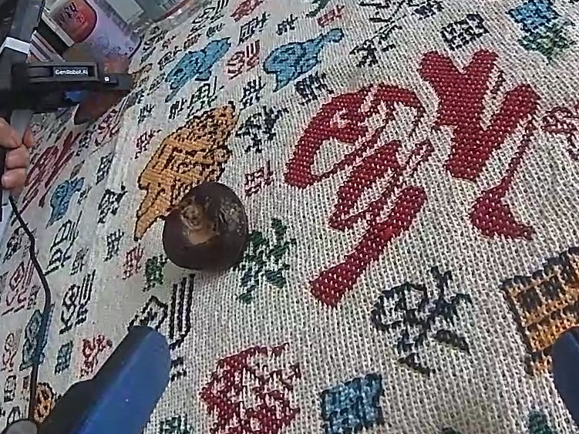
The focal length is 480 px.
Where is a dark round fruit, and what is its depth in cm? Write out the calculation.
Pixel: (207, 227)
Edges: (205, 183), (205, 270)
Apparent size = 270 - 183 = 87 px
Actual size ≈ 4.0 cm
Distance = focal length × actual size / apparent size = 480 × 4.0 / 87 = 22.1 cm
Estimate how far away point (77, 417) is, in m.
0.070
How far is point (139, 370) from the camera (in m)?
0.094
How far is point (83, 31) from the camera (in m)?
0.469
